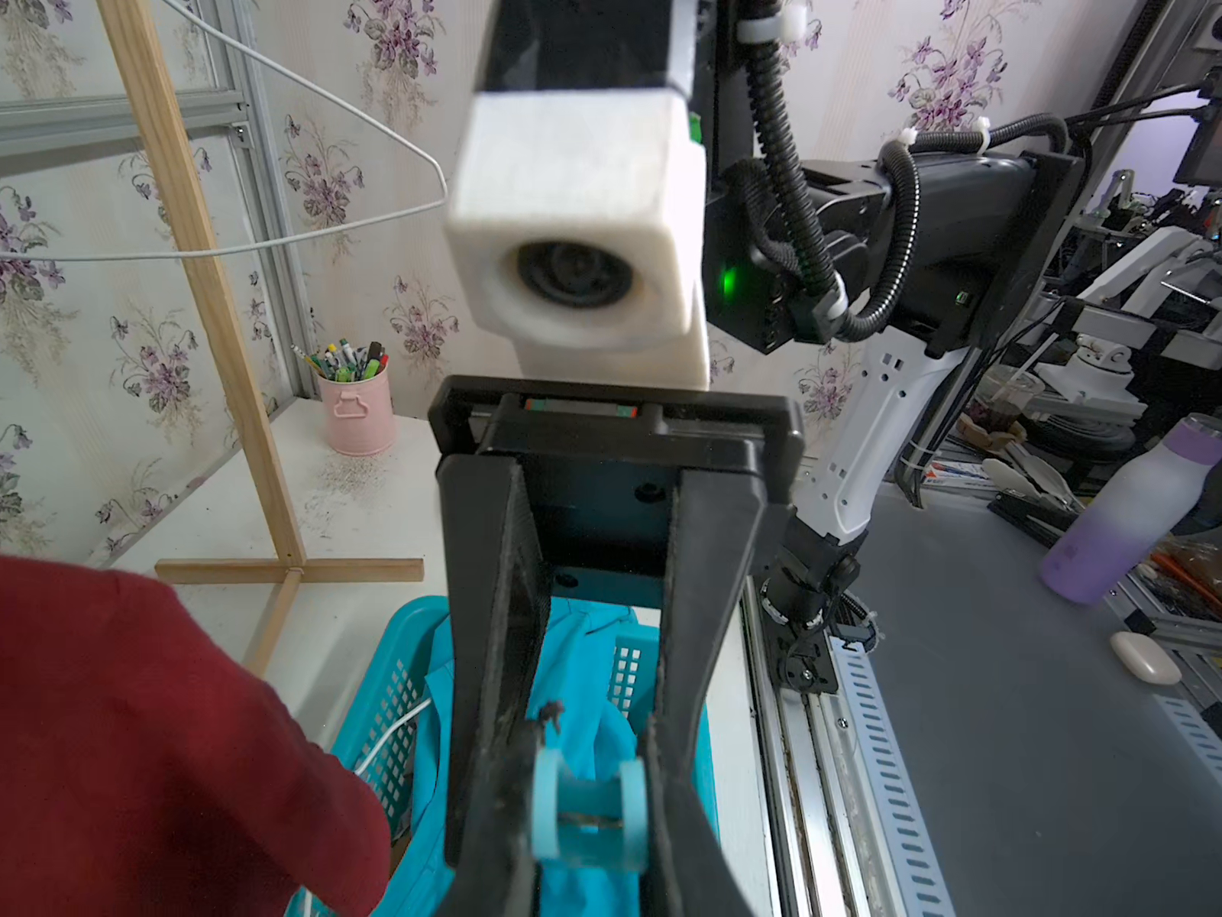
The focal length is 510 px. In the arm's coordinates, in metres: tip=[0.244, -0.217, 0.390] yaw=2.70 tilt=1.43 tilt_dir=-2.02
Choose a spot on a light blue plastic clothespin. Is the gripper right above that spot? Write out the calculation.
Light blue plastic clothespin: at (589, 811)
Spot straight below the gripper: below the picture
Offset right in the picture: about -0.002 m
Offset up in the picture: about -0.017 m (measured parallel to the ground, though from here the point appears above the landing spot)
Picture right, in the arm's axes = (cos(yaw), sin(yaw)) = (cos(2.70), sin(2.70)) = (-0.904, 0.427)
Picture up, in the arm's axes = (-sin(yaw), cos(yaw)) = (-0.427, -0.904)
Move = offset right * picture right + offset up * picture up = -0.002 * (-0.904, 0.427) + (-0.017) * (-0.427, -0.904) = (0.009, 0.015) m
Target = tip + move = (0.244, -0.217) + (0.009, 0.015) = (0.253, -0.202) m
Distance to move = sqrt(0.009^2 + 0.015^2) = 0.017 m
Lined up (within 0.02 m)? 0.017 < 0.02, so yes
